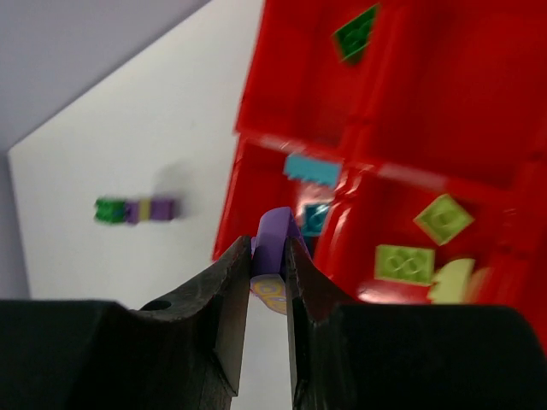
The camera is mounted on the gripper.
What's the 3D distance the point at [27, 294] to the point at [299, 66], in centimeters? Reply in plain English. Answer: The real-world distance between the point at [27, 294] and the point at [299, 66] is approximately 81.9 centimetres.
How much greater is the camera distance to the point at [534, 313] than to the purple brick at [276, 228], in centimeters? Reply in plain English. Answer: The distance from the camera to the point at [534, 313] minus the distance to the purple brick at [276, 228] comes out to 10.7 centimetres.
From the camera, how far is the point at [47, 28], in centimeters? Reply in plain English. Answer: From the viewpoint of this photo, the point at [47, 28] is 44.8 centimetres away.
